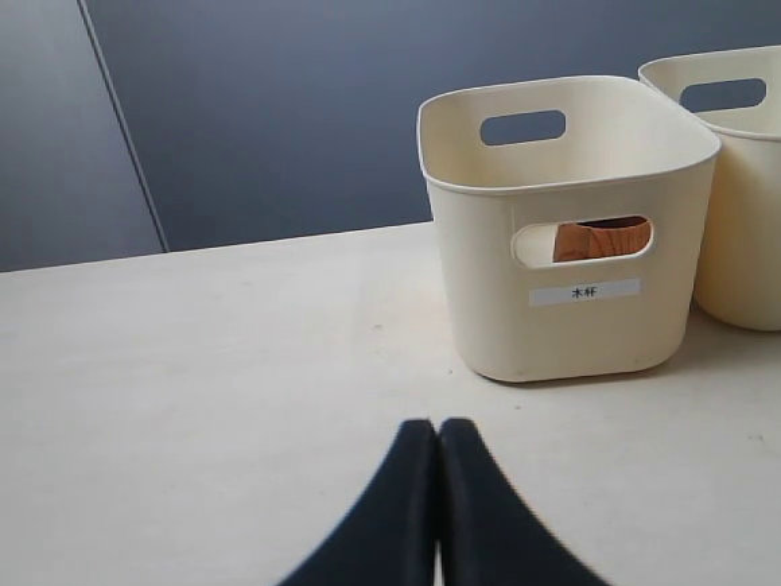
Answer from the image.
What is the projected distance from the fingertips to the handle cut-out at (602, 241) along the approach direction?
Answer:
The approach depth from the fingertips to the handle cut-out at (602, 241) is about 0.396 m.
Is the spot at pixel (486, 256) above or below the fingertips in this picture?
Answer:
The spot at pixel (486, 256) appears above the fingertips in the picture.
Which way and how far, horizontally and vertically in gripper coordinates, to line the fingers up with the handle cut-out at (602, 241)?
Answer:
The alignment correction needed for the handle cut-out at (602, 241) in the tool frame is 0.134 m right and 0.071 m down.
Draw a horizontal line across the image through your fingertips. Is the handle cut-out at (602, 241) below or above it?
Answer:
The handle cut-out at (602, 241) appears above the fingertips in the image.
